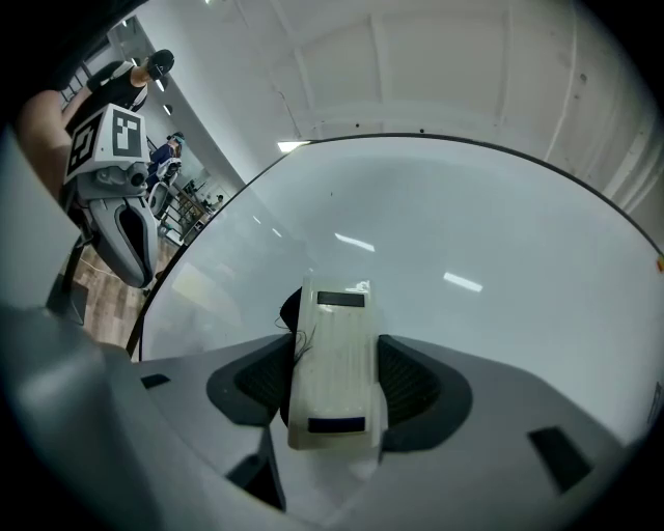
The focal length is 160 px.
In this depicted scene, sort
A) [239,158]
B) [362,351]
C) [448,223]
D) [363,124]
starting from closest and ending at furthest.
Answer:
1. [362,351]
2. [448,223]
3. [363,124]
4. [239,158]

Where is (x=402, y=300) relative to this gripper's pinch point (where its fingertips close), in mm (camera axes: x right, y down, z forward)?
(66, -18, 23)

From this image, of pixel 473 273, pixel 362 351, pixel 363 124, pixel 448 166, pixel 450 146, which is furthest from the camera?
pixel 363 124

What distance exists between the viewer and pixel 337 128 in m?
2.40

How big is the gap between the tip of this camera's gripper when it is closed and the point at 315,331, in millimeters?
22

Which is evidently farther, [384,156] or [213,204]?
[213,204]

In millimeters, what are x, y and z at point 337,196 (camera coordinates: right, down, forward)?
(5, -104, 245)

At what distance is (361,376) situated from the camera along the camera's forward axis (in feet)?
0.27

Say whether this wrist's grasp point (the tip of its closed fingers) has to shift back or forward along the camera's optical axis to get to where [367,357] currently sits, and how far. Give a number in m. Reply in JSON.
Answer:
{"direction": "back", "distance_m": 0.021}

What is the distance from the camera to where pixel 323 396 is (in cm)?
7.3

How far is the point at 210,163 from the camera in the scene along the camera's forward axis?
122.78 inches

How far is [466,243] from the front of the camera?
13.3 cm

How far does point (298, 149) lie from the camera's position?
1.709 ft

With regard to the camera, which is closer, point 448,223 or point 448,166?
point 448,223

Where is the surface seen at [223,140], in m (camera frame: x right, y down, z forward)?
(-2.512, -2.722, 2.600)

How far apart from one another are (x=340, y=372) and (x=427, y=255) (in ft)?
0.42

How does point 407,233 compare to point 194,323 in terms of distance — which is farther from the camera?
point 194,323

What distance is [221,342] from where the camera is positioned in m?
0.17

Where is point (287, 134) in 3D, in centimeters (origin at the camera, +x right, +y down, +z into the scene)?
(-88.6, -240.7, 246.1)

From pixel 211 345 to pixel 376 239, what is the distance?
26.3 centimetres

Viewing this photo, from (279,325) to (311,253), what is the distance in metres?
0.09

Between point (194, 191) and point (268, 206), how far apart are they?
16.883 feet

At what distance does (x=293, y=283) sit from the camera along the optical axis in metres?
0.18

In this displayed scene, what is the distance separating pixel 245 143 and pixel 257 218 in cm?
388.6

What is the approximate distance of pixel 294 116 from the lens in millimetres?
2221

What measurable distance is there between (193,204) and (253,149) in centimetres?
207.3

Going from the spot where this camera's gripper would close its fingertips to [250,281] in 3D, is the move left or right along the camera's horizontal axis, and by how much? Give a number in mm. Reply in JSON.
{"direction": "left", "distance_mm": 113}
